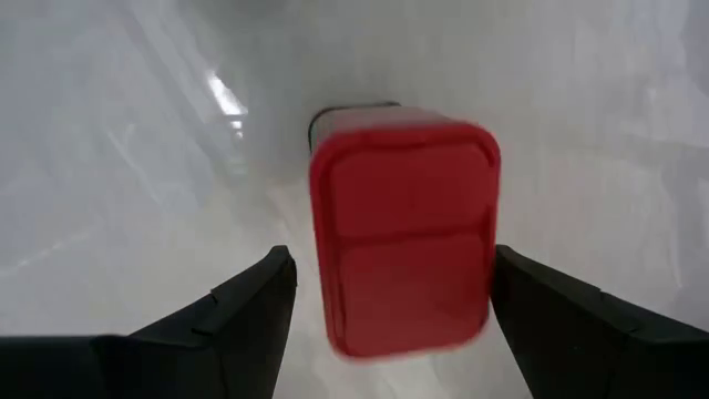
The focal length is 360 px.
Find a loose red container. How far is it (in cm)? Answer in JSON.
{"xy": [404, 239], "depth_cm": 8.6}
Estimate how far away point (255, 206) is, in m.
0.16
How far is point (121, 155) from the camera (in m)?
0.15
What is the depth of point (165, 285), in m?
0.17
